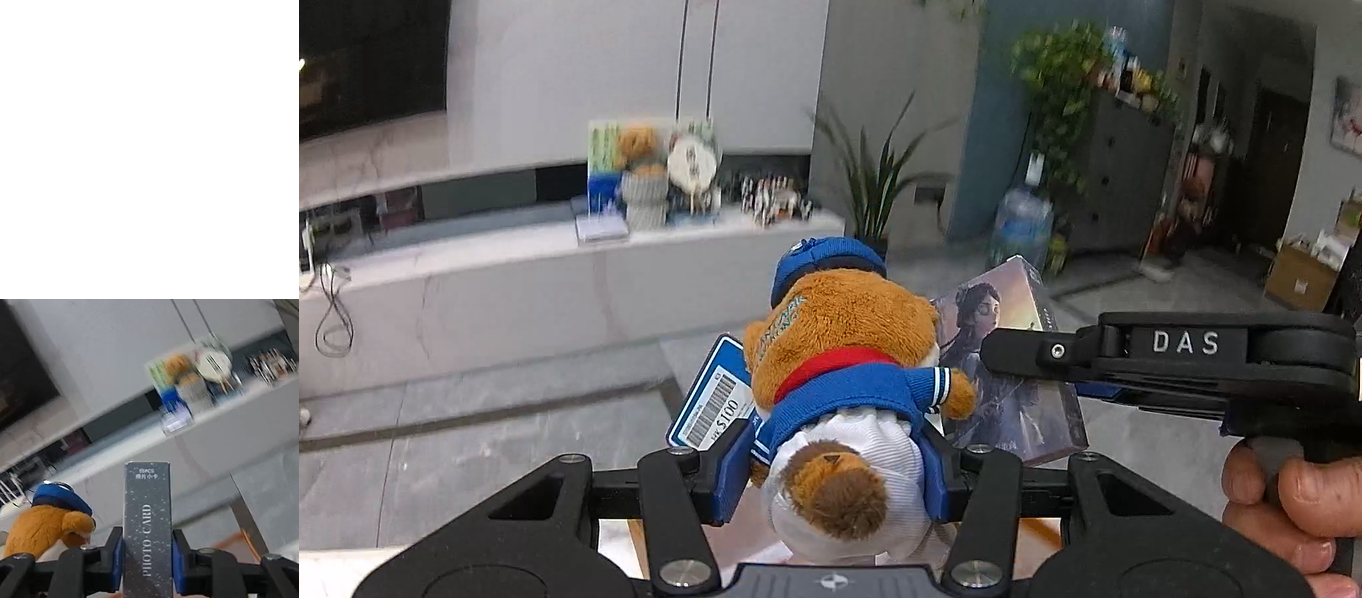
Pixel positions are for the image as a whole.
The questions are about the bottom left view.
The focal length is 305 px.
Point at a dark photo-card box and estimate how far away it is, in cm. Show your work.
Pixel: (148, 540)
Edge pixels: (123, 538), (171, 538)
Span in the image = 171 − 123 = 48 px
Real span ≈ 2.0 cm
Depth = focal length × real span / span in the image = 305 × 2.0 / 48 = 12.7 cm
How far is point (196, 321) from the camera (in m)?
1.407
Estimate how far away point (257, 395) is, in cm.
129.9
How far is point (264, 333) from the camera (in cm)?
142.1
